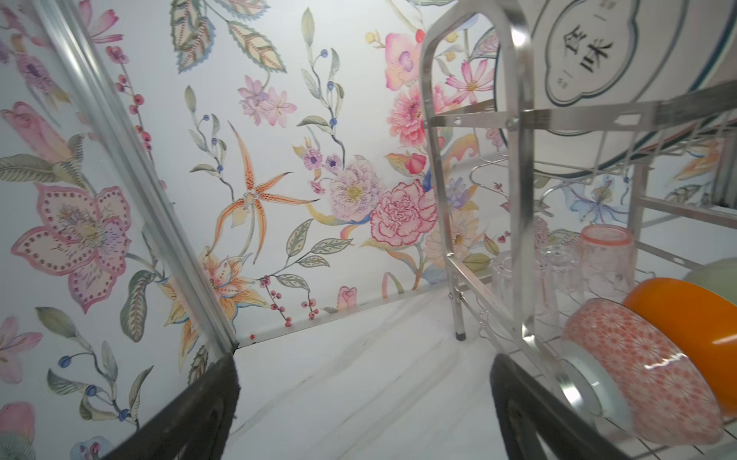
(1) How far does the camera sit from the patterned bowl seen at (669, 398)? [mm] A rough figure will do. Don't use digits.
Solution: one hundred ninety-six millimetres
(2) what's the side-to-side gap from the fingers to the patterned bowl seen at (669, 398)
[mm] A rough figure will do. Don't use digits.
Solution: right: two hundred thirty-two millimetres
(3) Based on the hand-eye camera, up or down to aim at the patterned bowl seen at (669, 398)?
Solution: down
